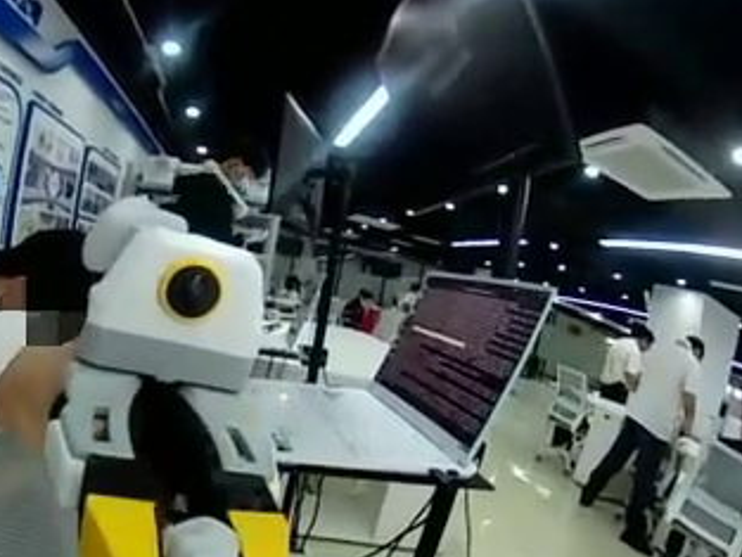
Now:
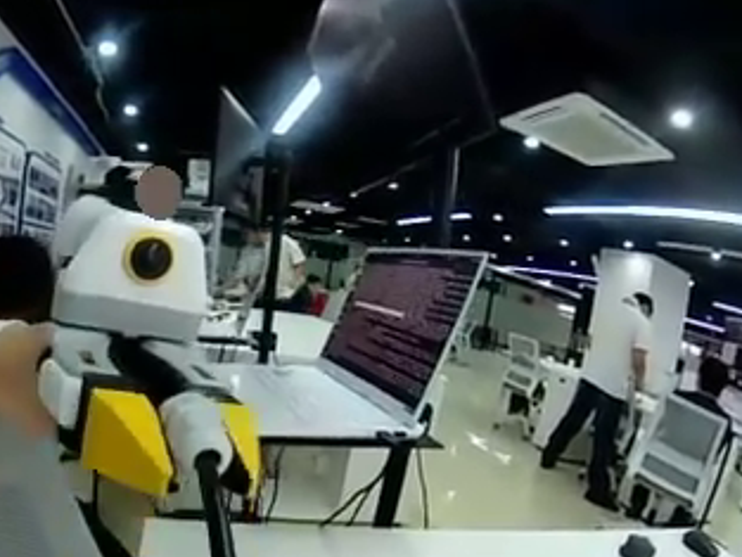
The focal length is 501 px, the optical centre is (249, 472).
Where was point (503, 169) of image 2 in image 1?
[562, 197]
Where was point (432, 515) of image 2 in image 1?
[473, 553]
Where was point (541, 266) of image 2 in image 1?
[594, 298]
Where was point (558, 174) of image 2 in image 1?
[616, 205]
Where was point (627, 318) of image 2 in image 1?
[678, 360]
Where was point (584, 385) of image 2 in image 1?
[629, 423]
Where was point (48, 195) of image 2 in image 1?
[105, 191]
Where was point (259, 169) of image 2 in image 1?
[320, 180]
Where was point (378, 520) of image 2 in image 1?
[418, 555]
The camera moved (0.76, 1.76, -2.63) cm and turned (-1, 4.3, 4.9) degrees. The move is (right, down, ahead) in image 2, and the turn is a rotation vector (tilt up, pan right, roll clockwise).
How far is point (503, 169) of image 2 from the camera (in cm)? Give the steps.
Match in image 1: (562, 197)
Lens distortion: too large to triangulate
Estimated depth ~ 374.6 cm
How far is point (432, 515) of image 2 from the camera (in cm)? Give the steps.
Match in image 1: (473, 553)
Lens distortion: too large to triangulate
Estimated depth ~ 250.4 cm
